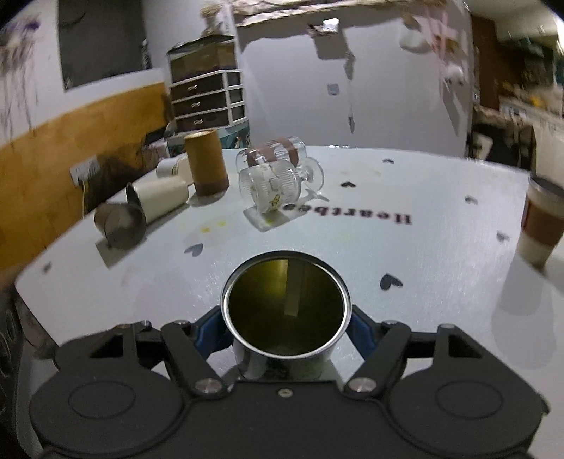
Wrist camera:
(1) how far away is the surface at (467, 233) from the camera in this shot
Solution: 0.311 m
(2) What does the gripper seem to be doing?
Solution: Grasping a round, open-topped container
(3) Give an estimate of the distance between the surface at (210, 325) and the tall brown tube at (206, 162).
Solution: 0.423 m
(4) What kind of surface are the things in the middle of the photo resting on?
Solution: A white tabletop with dark hearts
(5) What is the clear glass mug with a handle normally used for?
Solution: Holding drinks
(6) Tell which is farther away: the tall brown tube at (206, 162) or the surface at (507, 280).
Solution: The tall brown tube at (206, 162)
